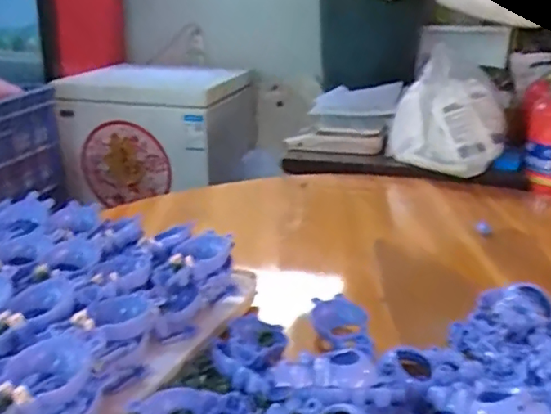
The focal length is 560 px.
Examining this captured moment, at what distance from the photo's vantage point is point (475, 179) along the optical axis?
1153 millimetres

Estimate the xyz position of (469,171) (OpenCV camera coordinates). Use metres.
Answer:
(0.384, -0.070, 1.116)

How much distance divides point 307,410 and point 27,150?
1.472 m

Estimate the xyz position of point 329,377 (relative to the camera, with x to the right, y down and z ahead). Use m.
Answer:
(0.043, 0.136, 0.452)

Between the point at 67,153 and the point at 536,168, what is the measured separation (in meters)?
1.381

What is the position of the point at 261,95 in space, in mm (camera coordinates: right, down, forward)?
(-55, -430, 2179)

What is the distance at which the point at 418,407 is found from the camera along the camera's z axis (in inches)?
18.78

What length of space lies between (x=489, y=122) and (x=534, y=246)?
41.3 centimetres

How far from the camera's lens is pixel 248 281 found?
63.9 cm

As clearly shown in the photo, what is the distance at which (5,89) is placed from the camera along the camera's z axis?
145.0cm

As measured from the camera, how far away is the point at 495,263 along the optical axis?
0.794m

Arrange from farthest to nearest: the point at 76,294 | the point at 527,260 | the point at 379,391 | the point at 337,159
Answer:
1. the point at 337,159
2. the point at 527,260
3. the point at 76,294
4. the point at 379,391

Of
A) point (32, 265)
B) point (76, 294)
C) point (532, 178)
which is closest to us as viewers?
point (76, 294)

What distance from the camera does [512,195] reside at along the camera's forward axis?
114.6 centimetres

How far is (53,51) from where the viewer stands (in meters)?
1.773

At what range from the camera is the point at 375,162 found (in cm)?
130.7

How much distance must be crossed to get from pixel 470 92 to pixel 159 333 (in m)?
0.880

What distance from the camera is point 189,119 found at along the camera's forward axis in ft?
5.538

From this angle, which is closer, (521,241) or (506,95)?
(521,241)

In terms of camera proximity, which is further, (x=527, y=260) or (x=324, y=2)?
(x=324, y=2)

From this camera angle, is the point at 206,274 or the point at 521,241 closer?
the point at 206,274

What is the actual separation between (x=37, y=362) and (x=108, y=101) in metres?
1.549

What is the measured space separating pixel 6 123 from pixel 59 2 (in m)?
0.433
